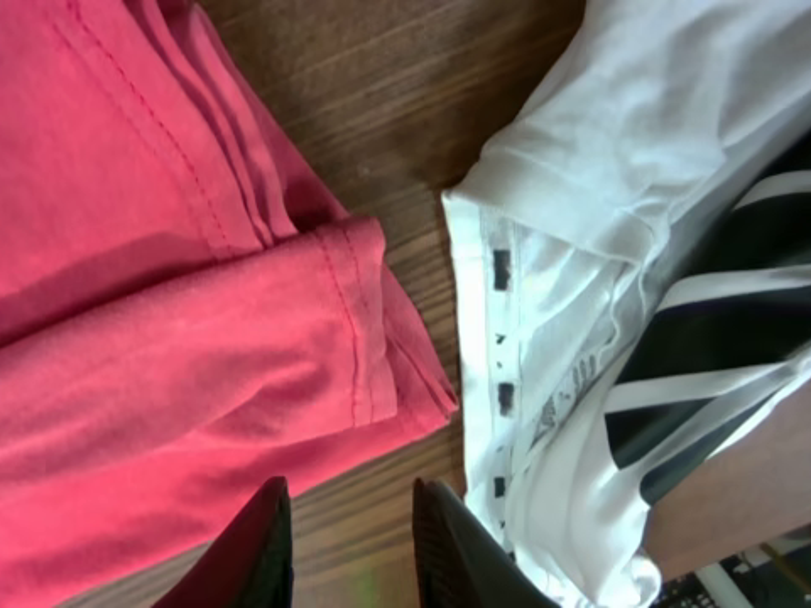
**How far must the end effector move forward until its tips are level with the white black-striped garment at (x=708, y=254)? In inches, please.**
4 in

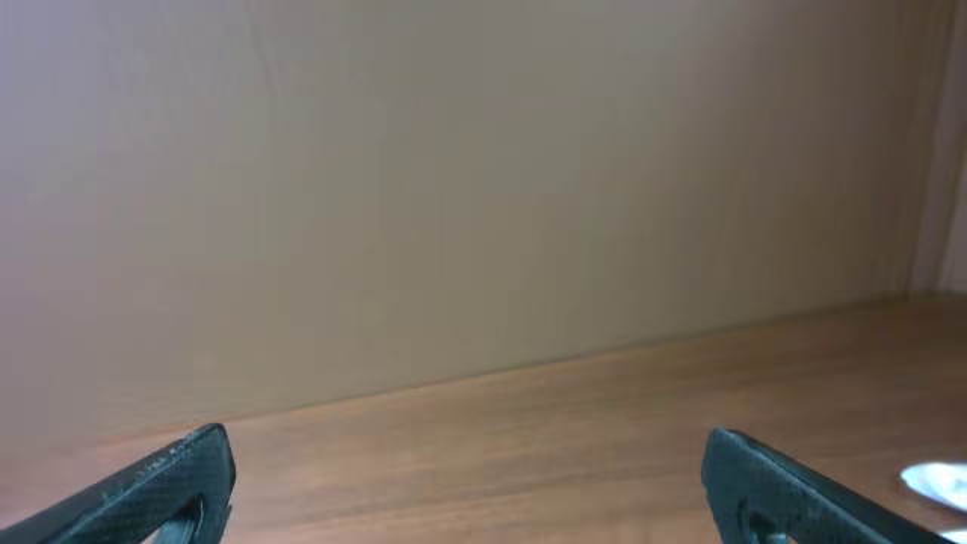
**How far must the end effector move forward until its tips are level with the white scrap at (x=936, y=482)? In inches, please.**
8 in

